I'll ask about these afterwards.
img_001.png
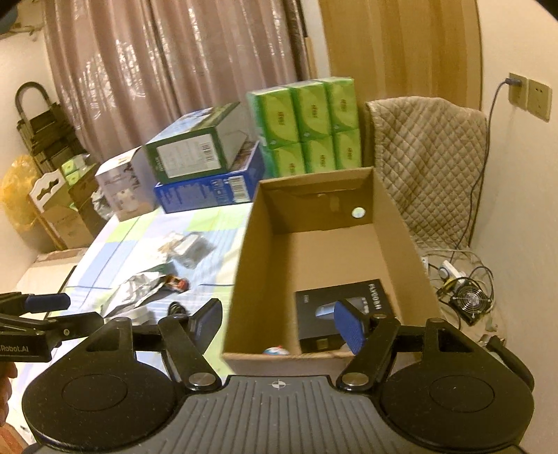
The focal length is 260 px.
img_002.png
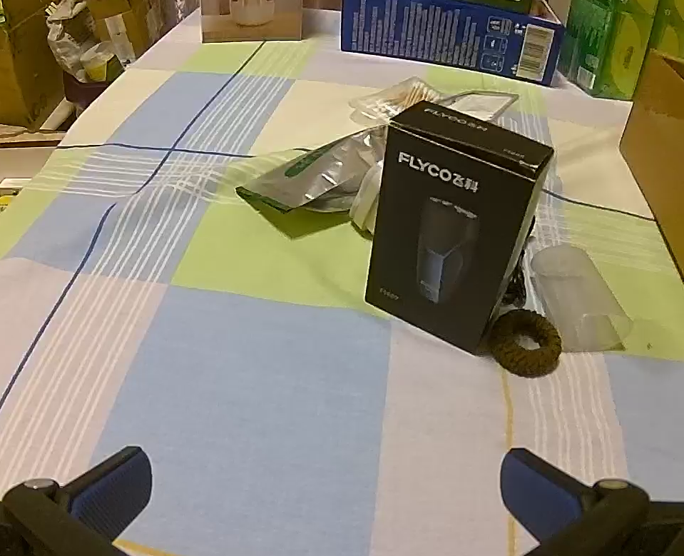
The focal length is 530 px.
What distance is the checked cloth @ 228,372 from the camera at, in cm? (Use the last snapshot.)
approximately 29.8 cm

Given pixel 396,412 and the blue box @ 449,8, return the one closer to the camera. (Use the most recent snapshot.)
pixel 396,412

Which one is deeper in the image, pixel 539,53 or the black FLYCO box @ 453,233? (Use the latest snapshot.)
pixel 539,53

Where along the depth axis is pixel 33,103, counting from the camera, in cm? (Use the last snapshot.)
approximately 108.1 cm

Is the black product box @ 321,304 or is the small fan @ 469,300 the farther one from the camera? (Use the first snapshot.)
the small fan

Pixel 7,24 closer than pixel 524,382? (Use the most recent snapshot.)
no

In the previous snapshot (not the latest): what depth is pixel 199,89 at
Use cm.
approximately 138.2 cm

